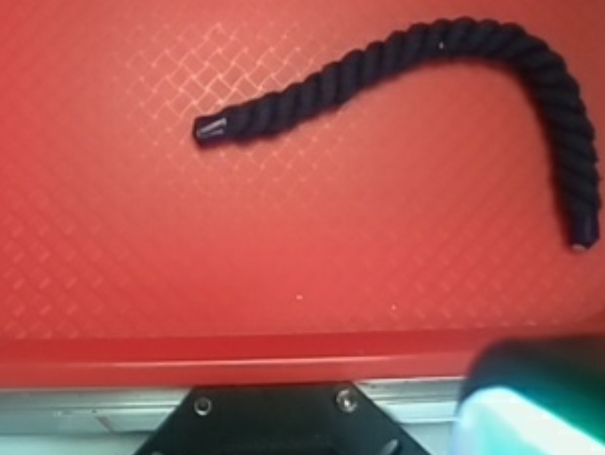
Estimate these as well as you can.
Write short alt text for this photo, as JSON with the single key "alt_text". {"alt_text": "A short piece of dark twisted rope lying in a curve on a red textured surface, with part of a black gripper at the bottom edge"}
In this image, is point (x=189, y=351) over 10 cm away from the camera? Yes.
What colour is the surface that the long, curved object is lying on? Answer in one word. Red
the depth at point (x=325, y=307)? 30.6 cm.
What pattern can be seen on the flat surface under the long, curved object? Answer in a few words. A crosshatched, woven-looking pattern
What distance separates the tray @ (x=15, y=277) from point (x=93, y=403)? 6.7 cm.
